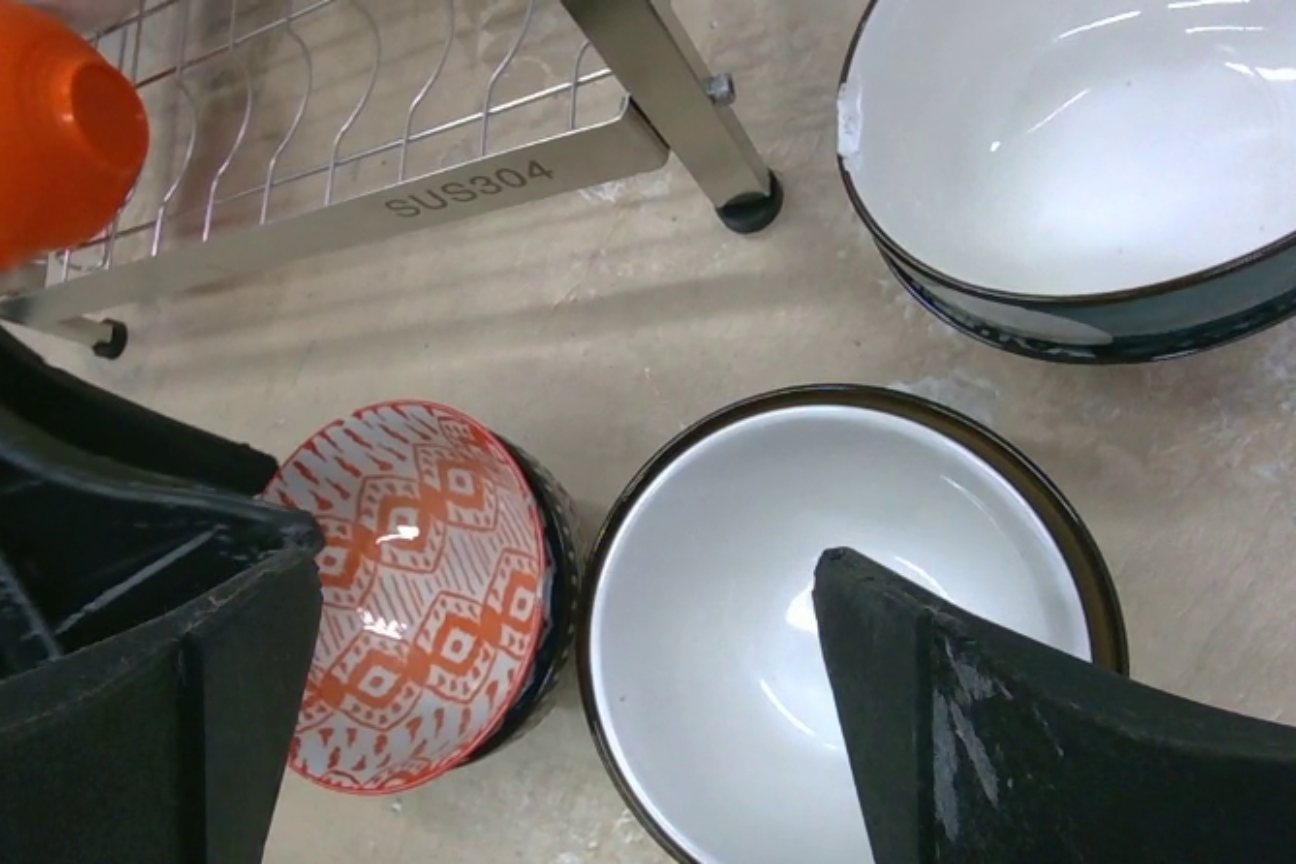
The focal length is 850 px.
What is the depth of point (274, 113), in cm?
44.1
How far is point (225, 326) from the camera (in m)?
0.436
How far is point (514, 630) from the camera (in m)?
0.267
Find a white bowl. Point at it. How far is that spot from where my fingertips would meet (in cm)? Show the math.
Where the fingertips would meet: at (566, 565), depth ≈ 15.0 cm
White bowl: at (814, 469), depth ≈ 21.2 cm
Forward = object depth - fingertip depth = 21.2 - 15.0 = 6.2 cm
Right of the fingertips ≈ 6.2 cm
Down from the fingertips ≈ -1.7 cm
Straight-line distance = √(forward² + right² + down²) = √(6.2² + 6.2² + (-1.7)²) = 8.9 cm
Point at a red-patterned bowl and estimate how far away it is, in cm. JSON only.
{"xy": [403, 475], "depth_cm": 27.9}
